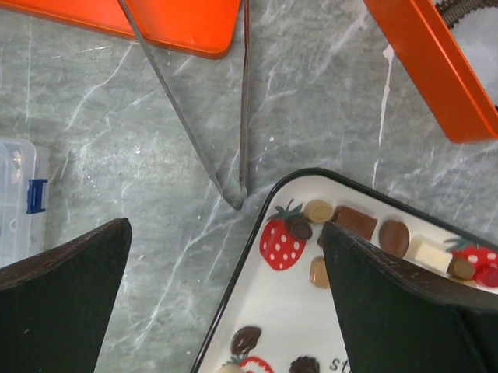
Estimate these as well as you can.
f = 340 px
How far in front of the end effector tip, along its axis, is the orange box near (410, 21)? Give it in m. Approx. 0.196 metres.
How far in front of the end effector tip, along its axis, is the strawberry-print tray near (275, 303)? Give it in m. Approx. 0.032 metres.
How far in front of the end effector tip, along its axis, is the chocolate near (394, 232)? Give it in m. Approx. 0.077 metres.
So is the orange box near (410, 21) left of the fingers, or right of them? For the orange box near (410, 21), it's right.
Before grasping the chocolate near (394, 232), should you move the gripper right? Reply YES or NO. YES
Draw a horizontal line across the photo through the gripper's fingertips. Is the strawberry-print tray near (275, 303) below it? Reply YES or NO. YES.
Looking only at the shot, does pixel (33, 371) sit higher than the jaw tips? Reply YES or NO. NO.
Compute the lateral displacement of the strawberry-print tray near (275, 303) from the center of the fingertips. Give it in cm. Something like 3.9 centimetres to the right.
